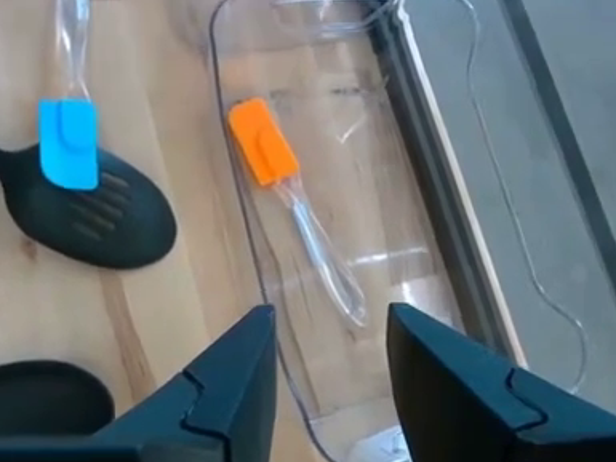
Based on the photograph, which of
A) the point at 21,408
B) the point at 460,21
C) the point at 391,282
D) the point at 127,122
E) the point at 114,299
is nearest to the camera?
the point at 21,408

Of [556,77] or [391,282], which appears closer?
[391,282]

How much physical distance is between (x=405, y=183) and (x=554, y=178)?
4.527 feet

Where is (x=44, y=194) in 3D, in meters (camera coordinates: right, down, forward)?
(-0.152, -0.021, 0.294)

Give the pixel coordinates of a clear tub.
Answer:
[423,246]

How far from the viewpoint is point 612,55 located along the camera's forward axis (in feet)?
5.958

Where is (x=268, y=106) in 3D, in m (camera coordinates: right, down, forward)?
(-0.029, -0.091, 0.383)

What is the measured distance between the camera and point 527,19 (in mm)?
1730

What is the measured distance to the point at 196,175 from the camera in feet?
1.160

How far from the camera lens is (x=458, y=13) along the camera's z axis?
1.636 metres

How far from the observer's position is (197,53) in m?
0.376

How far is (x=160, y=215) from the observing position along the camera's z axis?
329 mm

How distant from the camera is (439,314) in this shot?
1.262 feet

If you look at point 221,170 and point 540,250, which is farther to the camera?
point 540,250

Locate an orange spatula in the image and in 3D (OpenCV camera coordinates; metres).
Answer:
(264, 143), at (-0.030, -0.061, 0.364)

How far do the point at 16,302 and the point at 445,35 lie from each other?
5.118ft

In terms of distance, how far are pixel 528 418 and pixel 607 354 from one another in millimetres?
1700

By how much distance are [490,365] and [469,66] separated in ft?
5.500

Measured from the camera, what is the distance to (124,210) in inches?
12.32
